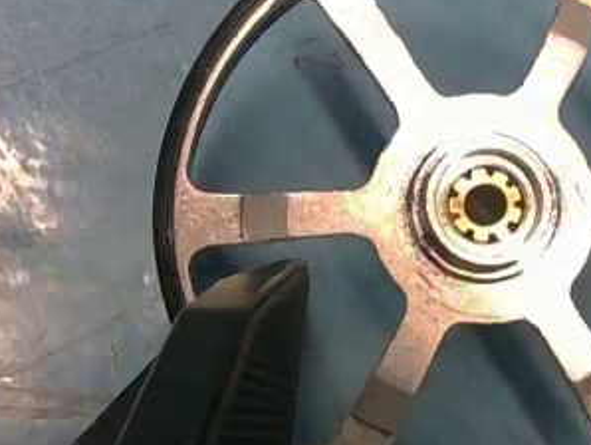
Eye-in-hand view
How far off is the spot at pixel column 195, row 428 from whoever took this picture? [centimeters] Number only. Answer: 6.8
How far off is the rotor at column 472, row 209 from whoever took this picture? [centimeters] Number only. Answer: 9.9
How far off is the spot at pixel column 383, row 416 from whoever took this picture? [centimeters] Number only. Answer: 10.1
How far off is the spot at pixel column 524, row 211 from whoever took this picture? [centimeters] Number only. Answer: 9.8
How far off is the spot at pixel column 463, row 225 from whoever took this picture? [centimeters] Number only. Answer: 9.9
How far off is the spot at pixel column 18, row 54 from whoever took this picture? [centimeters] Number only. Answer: 13.0
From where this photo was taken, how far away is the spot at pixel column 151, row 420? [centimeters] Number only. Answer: 7.0
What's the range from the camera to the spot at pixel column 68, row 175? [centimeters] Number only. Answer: 12.5
